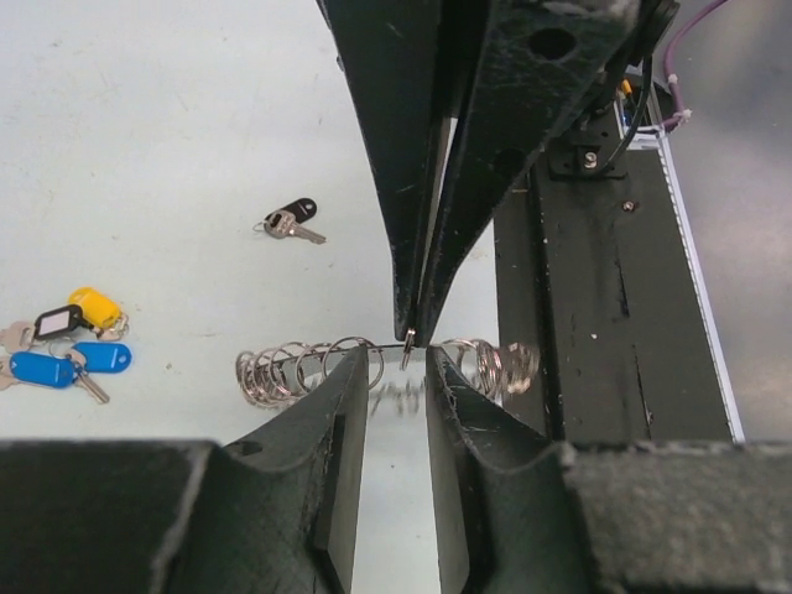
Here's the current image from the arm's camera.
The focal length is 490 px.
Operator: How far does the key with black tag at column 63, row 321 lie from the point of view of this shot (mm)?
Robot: About 360 millimeters.
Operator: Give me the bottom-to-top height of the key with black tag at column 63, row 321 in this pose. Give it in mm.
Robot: About 16 millimeters.
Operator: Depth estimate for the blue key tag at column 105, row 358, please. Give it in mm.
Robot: About 354 millimeters.
